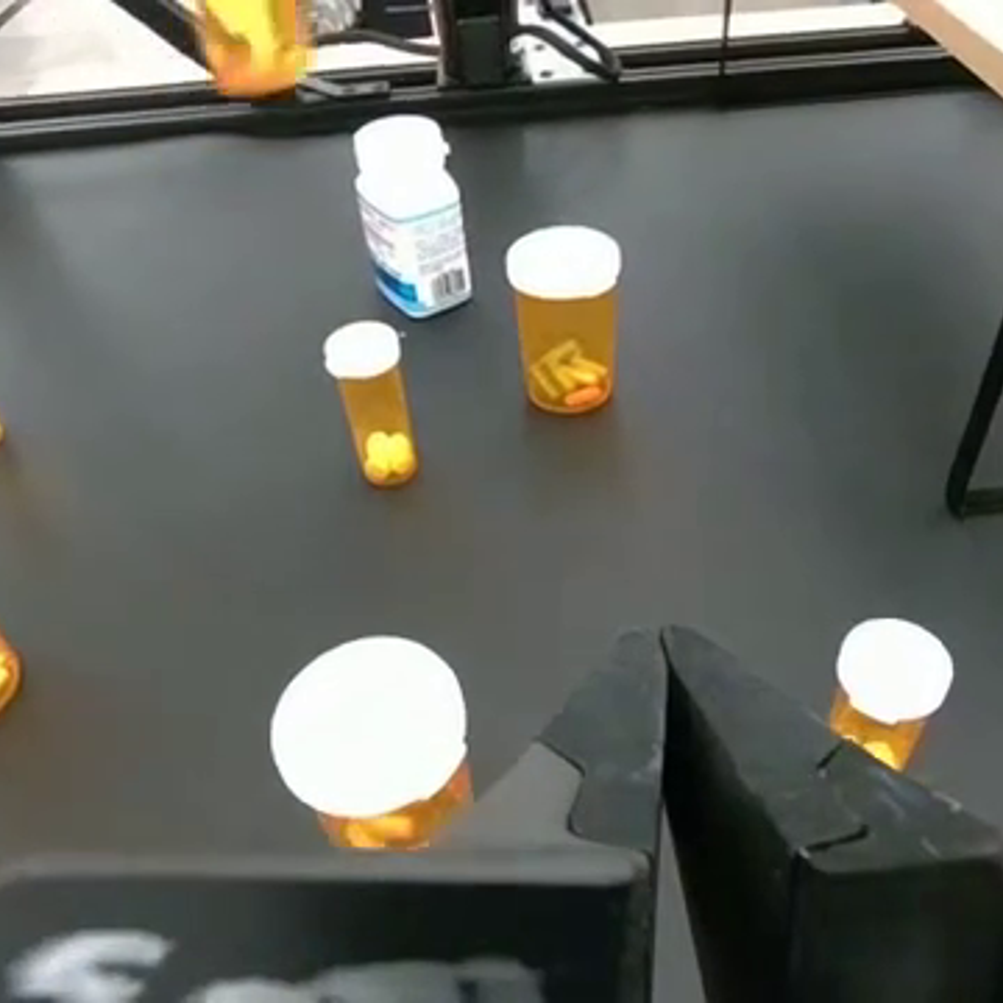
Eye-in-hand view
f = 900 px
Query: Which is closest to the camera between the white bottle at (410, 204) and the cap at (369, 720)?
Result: cap
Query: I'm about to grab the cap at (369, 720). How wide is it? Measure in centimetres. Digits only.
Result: 4.5
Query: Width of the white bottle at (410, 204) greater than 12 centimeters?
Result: no
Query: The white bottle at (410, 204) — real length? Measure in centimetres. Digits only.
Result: 9.2
